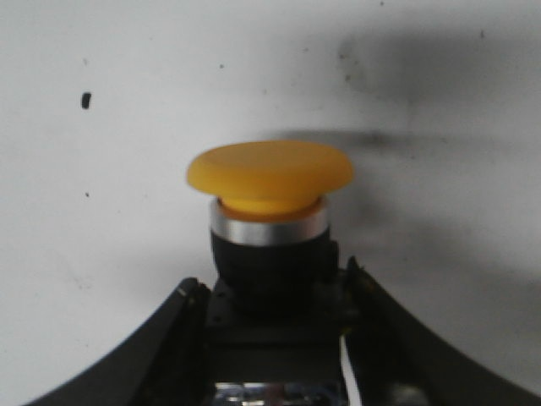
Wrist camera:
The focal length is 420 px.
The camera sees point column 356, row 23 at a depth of 12.6 centimeters.
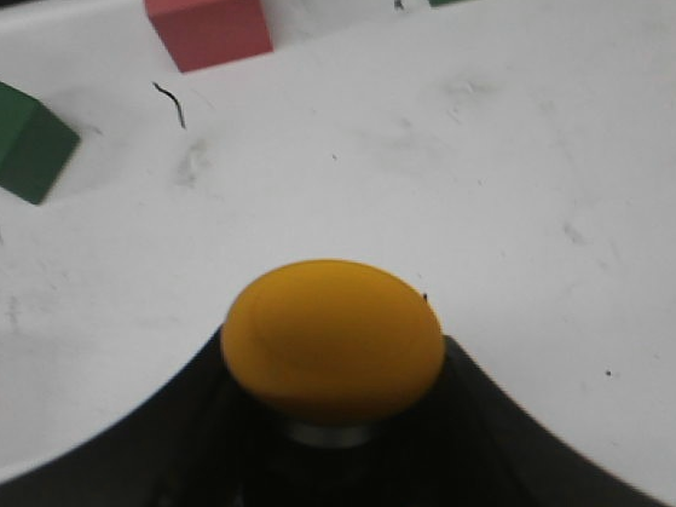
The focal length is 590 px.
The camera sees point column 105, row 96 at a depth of 36.6 centimeters.
